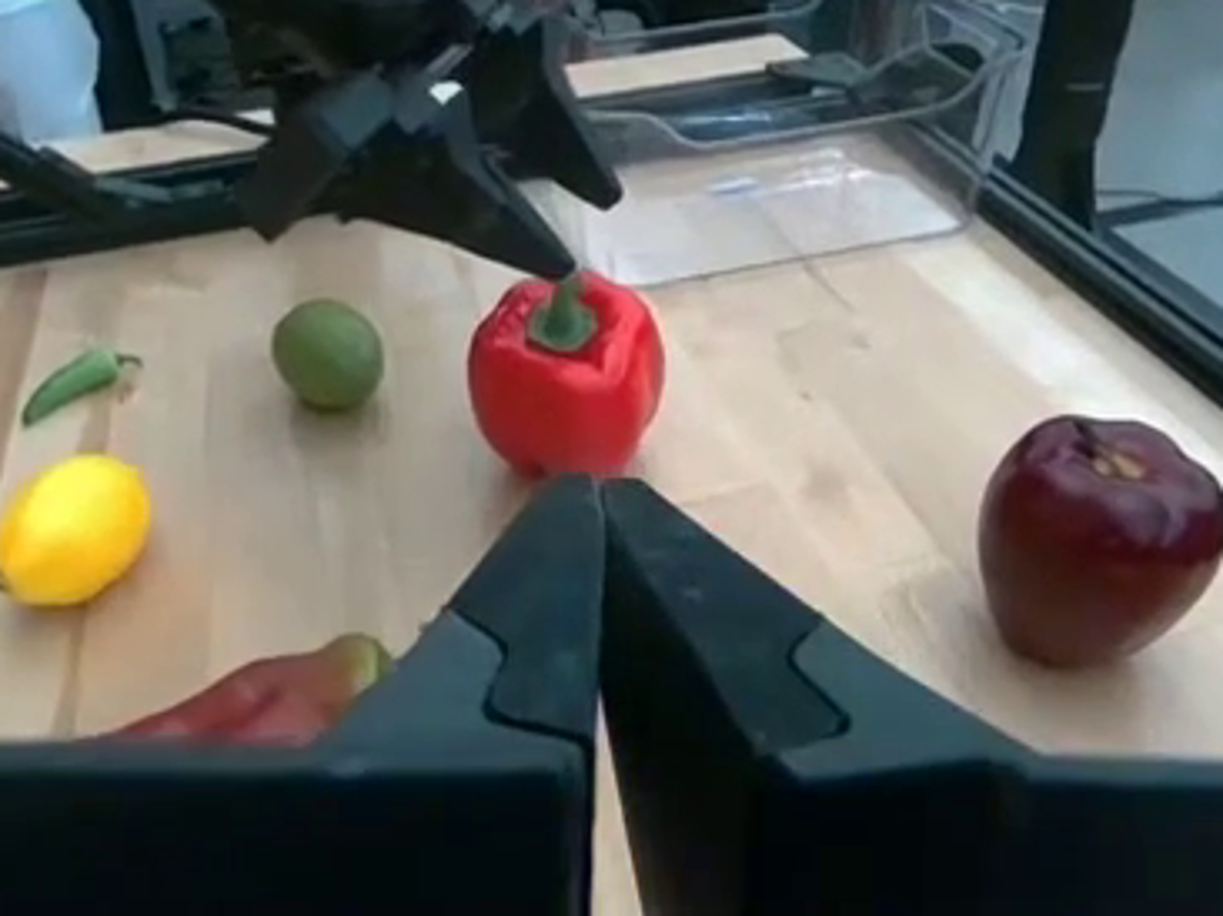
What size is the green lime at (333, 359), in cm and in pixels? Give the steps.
Real size ~ 5.3 cm
Opposite edges: (290, 315), (370, 396)
Size in the image = sqrt((370 - 290)**2 + (396 - 315)**2) = 114 px
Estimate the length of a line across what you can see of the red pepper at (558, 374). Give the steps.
Real size ~ 7.9 cm
Opposite edges: (469, 374), (663, 374)
Size in the image = 663 - 469 = 194 px
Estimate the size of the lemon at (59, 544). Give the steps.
Real size ~ 6.3 cm
Opposite edges: (10, 594), (135, 469)
Size in the image = sqrt((135 - 10)**2 + (594 - 469)**2) = 177 px
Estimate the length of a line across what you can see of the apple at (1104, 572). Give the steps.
Real size ~ 7.7 cm
Opposite edges: (1104, 422), (1104, 660)
Size in the image = 660 - 422 = 238 px
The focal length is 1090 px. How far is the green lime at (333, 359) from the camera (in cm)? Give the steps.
Distance from the camera = focal length * real size / size in the image = 1090 * 5.3 / 114 = 50.7 cm
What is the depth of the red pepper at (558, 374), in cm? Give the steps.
Distance from the camera = focal length * real size / size in the image = 1090 * 7.9 / 194 = 44.4 cm
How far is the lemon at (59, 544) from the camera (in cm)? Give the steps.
Distance from the camera = focal length * real size / size in the image = 1090 * 6.3 / 177 = 38.8 cm
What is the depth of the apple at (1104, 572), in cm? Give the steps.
Distance from the camera = focal length * real size / size in the image = 1090 * 7.7 / 238 = 35.3 cm
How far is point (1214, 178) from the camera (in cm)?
238.6
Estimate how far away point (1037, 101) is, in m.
2.035
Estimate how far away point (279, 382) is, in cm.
53.9
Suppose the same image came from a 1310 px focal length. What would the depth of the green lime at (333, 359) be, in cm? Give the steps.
Distance from the camera = focal length * real size / size in the image = 1310 * 5.3 / 114 = 60.9 cm
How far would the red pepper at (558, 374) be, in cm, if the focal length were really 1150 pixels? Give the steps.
Distance from the camera = focal length * real size / size in the image = 1150 * 7.9 / 194 = 46.8 cm
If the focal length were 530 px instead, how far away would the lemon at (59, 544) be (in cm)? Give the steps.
Distance from the camera = focal length * real size / size in the image = 530 * 6.3 / 177 = 18.9 cm
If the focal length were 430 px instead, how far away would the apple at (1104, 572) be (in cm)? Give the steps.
Distance from the camera = focal length * real size / size in the image = 430 * 7.7 / 238 = 13.9 cm
